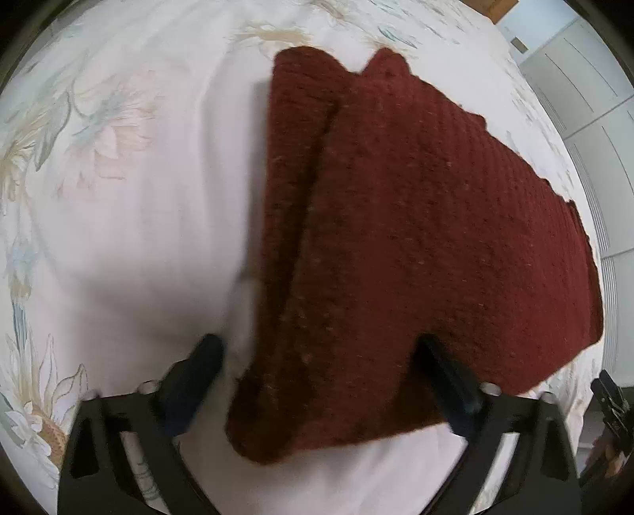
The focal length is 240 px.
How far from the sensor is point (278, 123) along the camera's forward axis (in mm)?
107

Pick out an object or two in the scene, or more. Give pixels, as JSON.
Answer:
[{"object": "dark red knitted garment", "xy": [416, 221]}]

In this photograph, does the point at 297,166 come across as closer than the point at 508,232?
Yes

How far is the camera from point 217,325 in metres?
0.094

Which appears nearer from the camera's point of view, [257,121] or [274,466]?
[274,466]

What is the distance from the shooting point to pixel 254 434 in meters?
0.087

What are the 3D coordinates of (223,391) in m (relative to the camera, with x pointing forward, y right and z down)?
(0.092, -0.042, 0.055)

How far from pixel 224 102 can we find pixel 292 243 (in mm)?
93

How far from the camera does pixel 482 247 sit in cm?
12.2

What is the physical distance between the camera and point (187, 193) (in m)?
0.097

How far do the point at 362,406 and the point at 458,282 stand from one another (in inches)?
3.08

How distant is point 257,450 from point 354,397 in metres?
0.051

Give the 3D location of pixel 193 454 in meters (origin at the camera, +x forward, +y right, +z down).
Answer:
(0.080, -0.061, 0.090)

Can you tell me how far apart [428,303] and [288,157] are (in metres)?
0.095

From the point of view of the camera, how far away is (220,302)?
0.096 metres

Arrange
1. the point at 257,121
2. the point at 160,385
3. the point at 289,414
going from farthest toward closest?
the point at 257,121, the point at 289,414, the point at 160,385

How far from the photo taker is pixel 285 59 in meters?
0.108

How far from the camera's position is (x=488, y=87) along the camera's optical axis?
245 mm
